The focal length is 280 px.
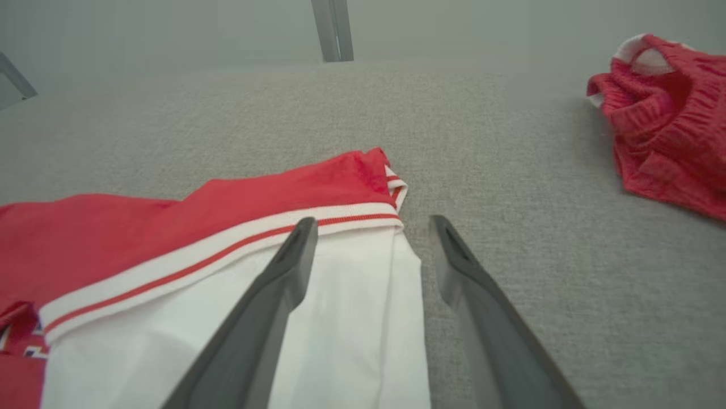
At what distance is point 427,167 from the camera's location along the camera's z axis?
0.611ft

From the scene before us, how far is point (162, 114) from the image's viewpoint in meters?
0.289

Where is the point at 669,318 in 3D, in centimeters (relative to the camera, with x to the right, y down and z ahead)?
(13.3, 5.1, 11.5)

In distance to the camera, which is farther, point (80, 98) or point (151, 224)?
point (80, 98)

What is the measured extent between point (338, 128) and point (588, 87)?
0.657 ft

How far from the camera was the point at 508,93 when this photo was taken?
0.245 m

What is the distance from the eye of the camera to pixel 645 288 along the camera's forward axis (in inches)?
4.86

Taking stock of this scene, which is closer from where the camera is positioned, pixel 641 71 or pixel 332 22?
pixel 641 71

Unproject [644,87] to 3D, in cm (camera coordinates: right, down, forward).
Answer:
(16.2, -6.6, 15.5)

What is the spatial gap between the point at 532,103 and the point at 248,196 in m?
0.232

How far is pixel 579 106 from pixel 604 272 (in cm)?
15.7

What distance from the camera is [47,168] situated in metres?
0.247

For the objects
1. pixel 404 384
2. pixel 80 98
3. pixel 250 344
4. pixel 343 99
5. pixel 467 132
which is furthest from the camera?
pixel 80 98

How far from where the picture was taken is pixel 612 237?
0.463 ft

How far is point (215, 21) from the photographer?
0.637m

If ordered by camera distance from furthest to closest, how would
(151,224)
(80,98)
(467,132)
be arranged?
1. (80,98)
2. (467,132)
3. (151,224)

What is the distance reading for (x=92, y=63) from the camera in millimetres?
754

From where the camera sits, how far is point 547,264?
135mm

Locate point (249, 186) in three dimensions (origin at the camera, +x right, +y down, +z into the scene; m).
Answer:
(-0.069, -0.010, 0.173)

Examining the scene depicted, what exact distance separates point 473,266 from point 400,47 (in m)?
0.667

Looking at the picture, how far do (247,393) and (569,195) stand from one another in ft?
0.600

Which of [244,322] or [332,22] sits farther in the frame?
[332,22]

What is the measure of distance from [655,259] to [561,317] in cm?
6.2
